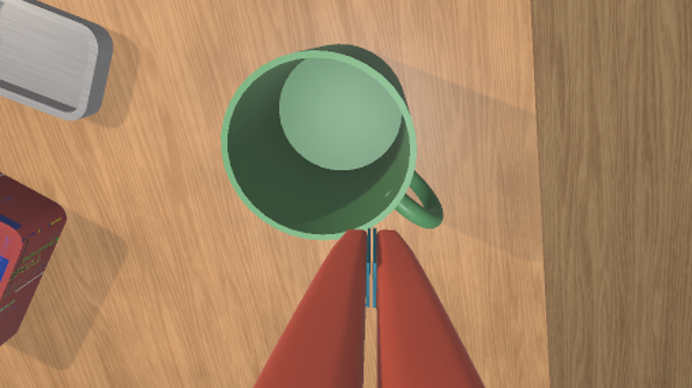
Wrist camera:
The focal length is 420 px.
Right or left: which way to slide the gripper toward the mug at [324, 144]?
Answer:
Left, that's it.
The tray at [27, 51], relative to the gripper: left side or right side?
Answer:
It's left for the tray at [27, 51].
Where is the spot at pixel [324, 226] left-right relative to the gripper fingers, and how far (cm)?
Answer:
2.4 cm to the left or so.
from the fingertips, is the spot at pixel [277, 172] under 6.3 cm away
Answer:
No
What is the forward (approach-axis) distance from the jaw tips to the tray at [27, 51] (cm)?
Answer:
I'd say 17.1 cm.
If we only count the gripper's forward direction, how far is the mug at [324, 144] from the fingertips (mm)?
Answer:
Close to 164 mm.
